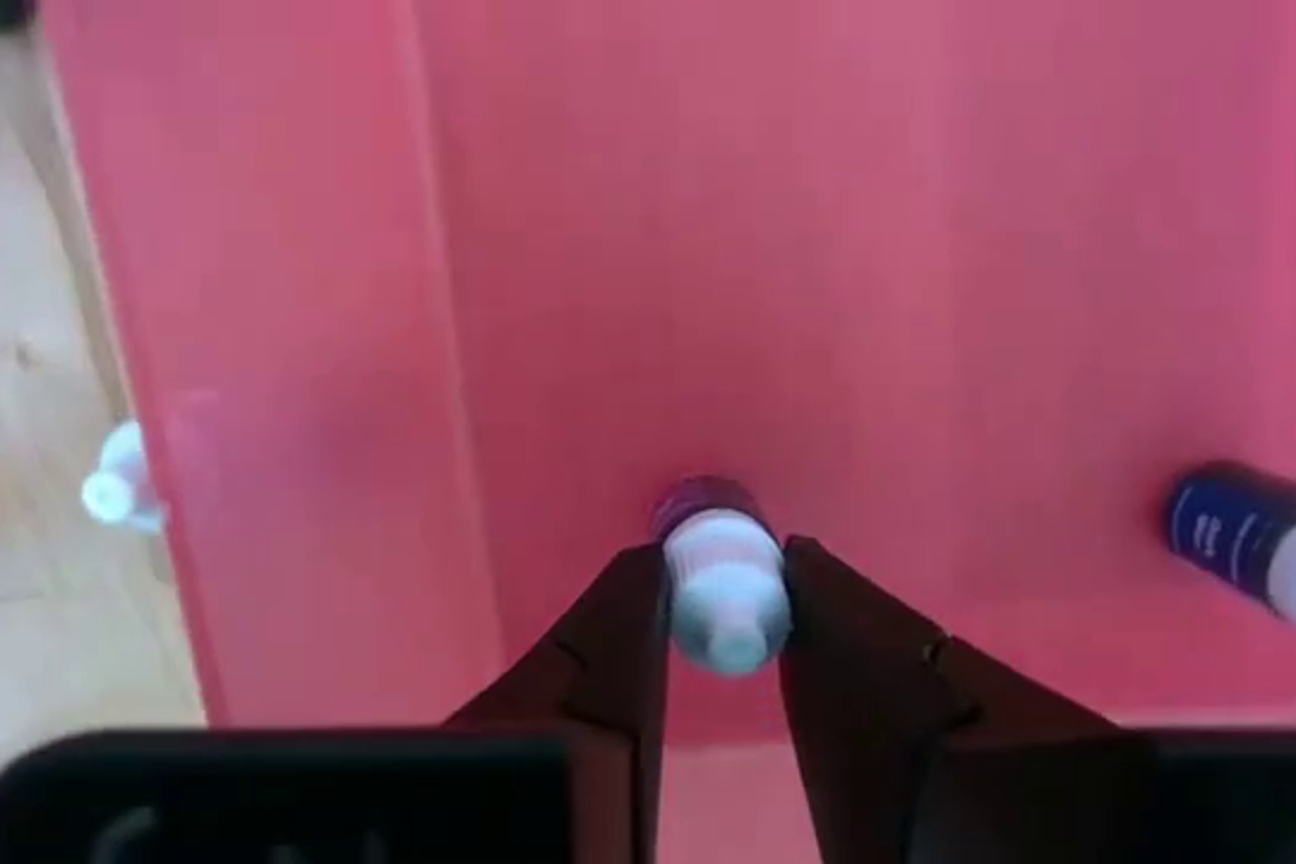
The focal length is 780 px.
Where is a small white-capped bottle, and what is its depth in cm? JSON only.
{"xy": [723, 555], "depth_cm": 9.1}
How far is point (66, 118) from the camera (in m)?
0.119
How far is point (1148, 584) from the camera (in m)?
0.130
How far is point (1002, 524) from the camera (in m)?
0.128
